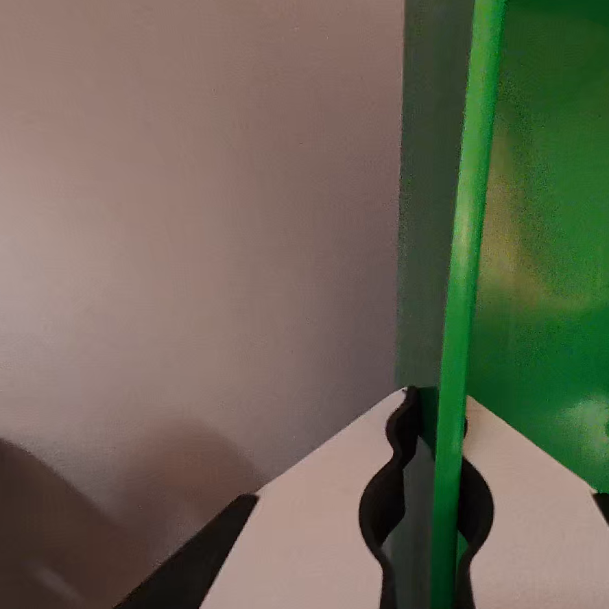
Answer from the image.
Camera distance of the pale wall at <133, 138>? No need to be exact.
0.28 m

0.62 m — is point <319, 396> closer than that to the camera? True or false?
true

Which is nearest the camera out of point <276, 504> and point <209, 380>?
point <276, 504>

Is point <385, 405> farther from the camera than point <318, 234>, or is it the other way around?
point <318, 234>

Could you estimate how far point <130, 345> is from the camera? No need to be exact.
0.25 m

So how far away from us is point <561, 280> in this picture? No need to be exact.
0.19 m

